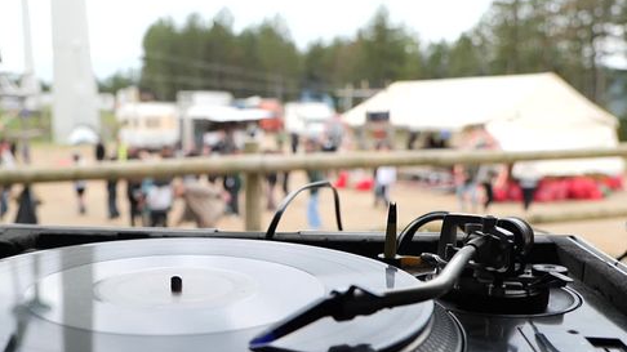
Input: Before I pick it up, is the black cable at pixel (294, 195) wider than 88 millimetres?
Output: no
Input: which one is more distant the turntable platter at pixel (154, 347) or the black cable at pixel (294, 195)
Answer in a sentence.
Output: Checking the turntable platter at pixel (154, 347) against the black cable at pixel (294, 195), the farther from the camera turns out to be the black cable.
